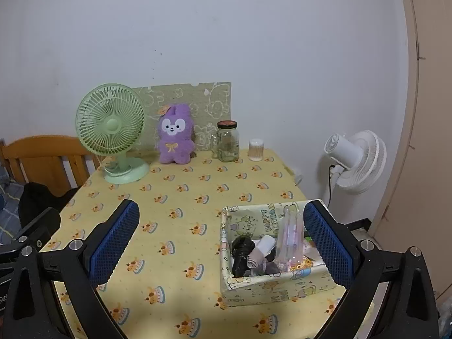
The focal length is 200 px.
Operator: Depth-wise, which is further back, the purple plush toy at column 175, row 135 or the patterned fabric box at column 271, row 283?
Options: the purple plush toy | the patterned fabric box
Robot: the purple plush toy
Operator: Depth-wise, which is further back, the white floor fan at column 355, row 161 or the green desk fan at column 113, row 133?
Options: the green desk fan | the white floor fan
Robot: the white floor fan
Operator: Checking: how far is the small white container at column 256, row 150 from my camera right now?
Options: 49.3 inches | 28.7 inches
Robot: 28.7 inches
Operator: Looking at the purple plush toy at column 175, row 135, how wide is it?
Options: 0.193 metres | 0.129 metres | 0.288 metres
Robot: 0.129 metres
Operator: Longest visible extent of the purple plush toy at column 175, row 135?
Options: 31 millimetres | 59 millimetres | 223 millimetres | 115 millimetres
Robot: 223 millimetres
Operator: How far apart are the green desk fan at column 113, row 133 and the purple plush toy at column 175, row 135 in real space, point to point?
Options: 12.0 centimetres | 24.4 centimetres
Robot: 24.4 centimetres
